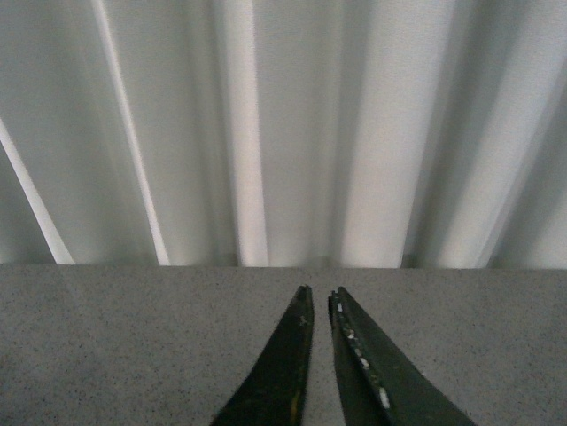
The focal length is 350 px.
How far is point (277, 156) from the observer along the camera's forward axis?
45.0 centimetres

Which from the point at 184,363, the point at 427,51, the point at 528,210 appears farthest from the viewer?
the point at 528,210

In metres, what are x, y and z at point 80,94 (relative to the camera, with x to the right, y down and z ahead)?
(-0.261, -0.157, 0.447)

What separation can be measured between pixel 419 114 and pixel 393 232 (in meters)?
0.175

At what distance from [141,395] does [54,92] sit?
14.58 inches

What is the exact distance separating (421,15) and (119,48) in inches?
12.22

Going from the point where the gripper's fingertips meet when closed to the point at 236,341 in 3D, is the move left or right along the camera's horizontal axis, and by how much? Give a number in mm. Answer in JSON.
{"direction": "left", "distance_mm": 65}

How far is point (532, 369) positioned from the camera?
1.301 ft

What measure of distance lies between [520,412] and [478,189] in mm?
263

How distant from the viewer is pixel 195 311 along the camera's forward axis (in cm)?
47.4

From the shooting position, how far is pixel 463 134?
18.28 inches

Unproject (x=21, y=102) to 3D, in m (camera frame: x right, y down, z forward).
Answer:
(-0.309, -0.135, 0.412)

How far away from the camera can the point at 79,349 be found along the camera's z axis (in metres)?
0.421

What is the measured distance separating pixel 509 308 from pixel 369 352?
1.663 ft

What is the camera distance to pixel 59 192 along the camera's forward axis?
485 mm

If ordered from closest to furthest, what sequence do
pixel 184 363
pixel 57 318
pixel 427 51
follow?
pixel 427 51 < pixel 184 363 < pixel 57 318

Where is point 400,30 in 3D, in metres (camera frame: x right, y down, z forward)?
(0.119, -0.192, 0.360)

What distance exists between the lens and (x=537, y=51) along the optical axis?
365mm

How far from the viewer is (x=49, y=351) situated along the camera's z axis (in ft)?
1.380

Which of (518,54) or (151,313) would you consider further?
(151,313)

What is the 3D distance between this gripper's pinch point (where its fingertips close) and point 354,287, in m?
0.429

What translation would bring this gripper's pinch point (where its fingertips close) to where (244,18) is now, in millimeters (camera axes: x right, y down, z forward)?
(-47, -223, 252)

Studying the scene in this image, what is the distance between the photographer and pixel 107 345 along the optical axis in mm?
426

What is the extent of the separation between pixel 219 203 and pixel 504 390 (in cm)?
42.3

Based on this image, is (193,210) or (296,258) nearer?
(193,210)

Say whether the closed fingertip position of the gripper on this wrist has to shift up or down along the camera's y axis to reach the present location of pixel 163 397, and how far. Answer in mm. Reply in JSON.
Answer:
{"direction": "down", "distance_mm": 167}
